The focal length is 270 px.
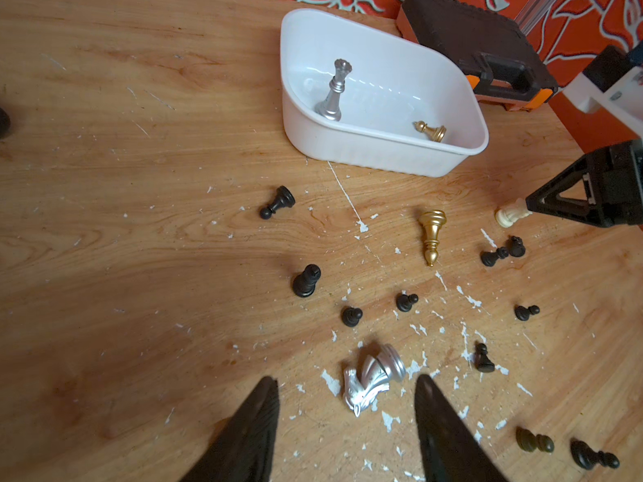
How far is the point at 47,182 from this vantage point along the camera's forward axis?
0.225m

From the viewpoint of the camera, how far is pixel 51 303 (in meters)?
0.197

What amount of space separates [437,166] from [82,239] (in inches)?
13.19

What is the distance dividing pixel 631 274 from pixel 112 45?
73.7 cm

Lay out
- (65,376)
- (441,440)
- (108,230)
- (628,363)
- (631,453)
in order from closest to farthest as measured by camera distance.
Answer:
(441,440)
(65,376)
(108,230)
(631,453)
(628,363)

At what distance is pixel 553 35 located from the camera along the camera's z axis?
566 millimetres

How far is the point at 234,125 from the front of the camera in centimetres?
29.4

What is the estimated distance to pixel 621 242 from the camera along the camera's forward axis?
414 millimetres

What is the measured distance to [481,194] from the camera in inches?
14.23

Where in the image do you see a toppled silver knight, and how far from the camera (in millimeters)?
(371, 378), 215 millimeters

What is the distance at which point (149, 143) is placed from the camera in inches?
10.25

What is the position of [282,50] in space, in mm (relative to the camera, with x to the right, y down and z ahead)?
(-36, -170, 260)

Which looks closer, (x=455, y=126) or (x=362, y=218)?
(x=362, y=218)

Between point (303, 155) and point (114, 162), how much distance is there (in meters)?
0.167

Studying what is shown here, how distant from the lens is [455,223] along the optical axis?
326 millimetres

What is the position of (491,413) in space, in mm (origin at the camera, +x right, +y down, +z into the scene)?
(156, 148, 244)

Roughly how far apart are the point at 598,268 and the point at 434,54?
37.3cm

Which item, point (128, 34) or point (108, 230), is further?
point (128, 34)
